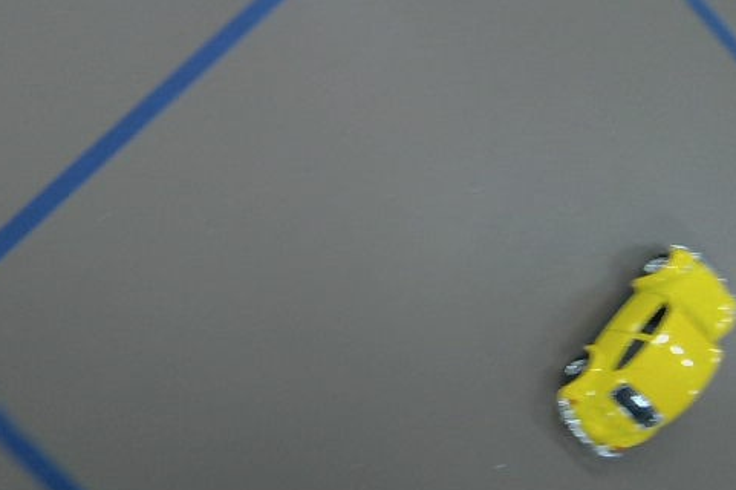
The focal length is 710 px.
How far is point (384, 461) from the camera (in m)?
0.336
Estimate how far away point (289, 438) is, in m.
0.328
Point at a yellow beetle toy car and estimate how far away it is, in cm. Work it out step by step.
Position in the image: (655, 356)
Edge pixels: (583, 443), (715, 274)
Size in pixels = √((715 − 583)² + (443 − 274)²) = 214 px
Actual size ≈ 10.7 cm
Distance from the camera = focal length × actual size ÷ size in pixels = 710 × 10.7 ÷ 214 = 35.5 cm
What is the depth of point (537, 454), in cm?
35.2
